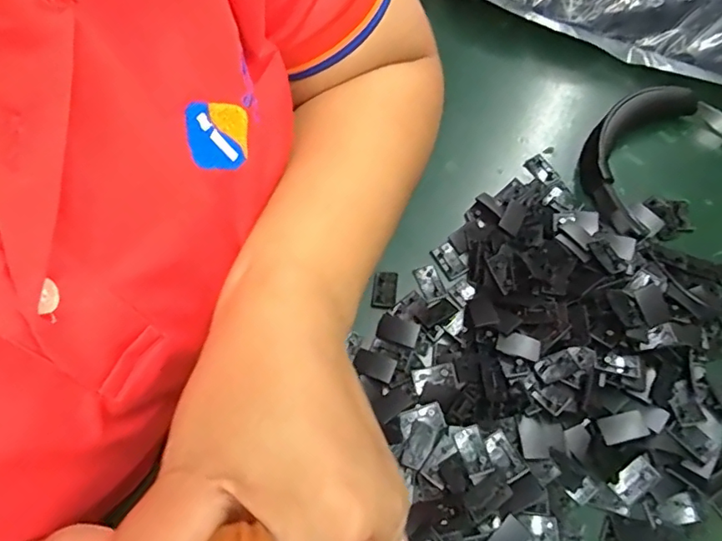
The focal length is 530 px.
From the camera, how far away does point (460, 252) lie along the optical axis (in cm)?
37.2

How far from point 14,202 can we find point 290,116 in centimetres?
12.8

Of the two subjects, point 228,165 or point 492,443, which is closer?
point 228,165

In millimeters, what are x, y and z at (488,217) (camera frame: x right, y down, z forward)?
(91, -38, 377)

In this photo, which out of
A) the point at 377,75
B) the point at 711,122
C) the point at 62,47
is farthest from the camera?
the point at 711,122

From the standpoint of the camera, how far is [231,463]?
0.485 feet

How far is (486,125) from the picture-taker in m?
0.43

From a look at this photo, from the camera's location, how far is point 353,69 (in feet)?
0.87

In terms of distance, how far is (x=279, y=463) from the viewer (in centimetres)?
14.5

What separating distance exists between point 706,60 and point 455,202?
0.826ft

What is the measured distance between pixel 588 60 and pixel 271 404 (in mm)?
432

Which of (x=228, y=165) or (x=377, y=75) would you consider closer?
(x=228, y=165)

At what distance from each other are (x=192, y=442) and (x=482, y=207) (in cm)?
27.7

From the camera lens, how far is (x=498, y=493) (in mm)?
297

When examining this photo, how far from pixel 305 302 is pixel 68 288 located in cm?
7.8

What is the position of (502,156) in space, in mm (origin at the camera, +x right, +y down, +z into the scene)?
(111, -90, 412)

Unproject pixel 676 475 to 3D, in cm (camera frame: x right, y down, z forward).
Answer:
(18.2, 11.8, 31.5)

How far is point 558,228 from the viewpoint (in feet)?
1.19

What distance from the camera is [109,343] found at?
19.0 cm

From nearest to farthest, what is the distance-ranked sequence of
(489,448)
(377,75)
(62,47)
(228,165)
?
1. (62,47)
2. (228,165)
3. (377,75)
4. (489,448)

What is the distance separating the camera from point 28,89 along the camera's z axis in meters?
0.14

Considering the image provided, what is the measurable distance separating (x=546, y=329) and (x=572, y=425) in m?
0.06

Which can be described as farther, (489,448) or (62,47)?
(489,448)
